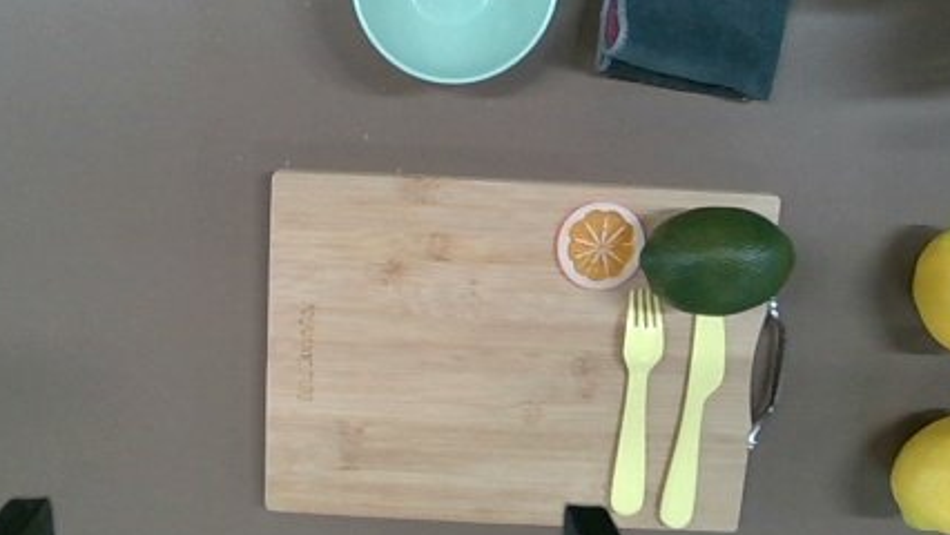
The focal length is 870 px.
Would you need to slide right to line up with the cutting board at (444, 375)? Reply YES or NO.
YES.

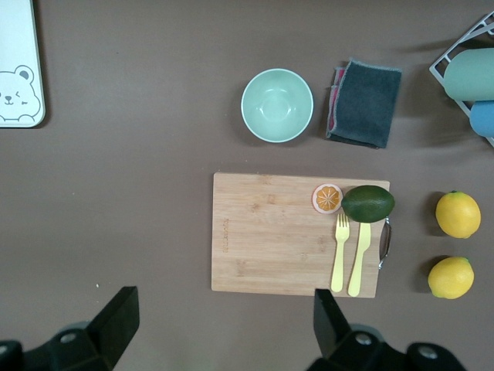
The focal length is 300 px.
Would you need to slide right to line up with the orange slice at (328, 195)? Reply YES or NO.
YES.

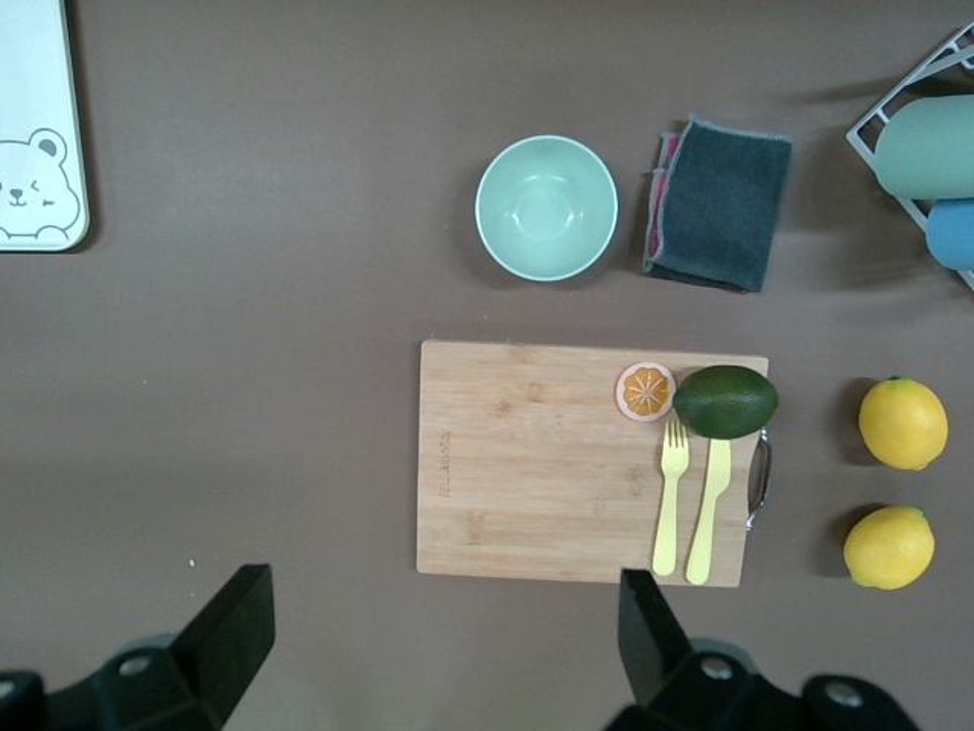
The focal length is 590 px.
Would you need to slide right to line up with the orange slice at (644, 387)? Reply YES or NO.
YES.

